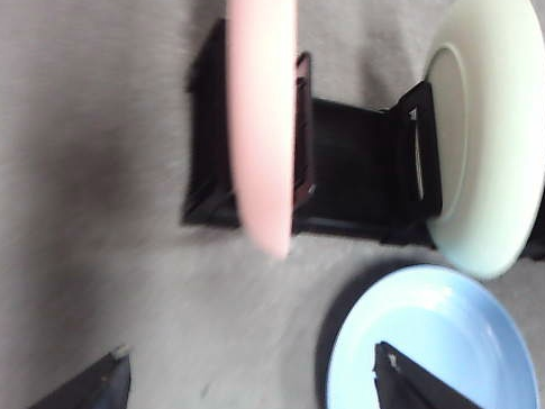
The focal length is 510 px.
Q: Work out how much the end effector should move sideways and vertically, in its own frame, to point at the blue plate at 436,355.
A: right 15.0 cm, down 16.8 cm
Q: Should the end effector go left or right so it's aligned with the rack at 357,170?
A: right
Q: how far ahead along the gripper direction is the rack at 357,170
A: about 32.0 cm
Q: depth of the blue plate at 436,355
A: about 42.2 cm
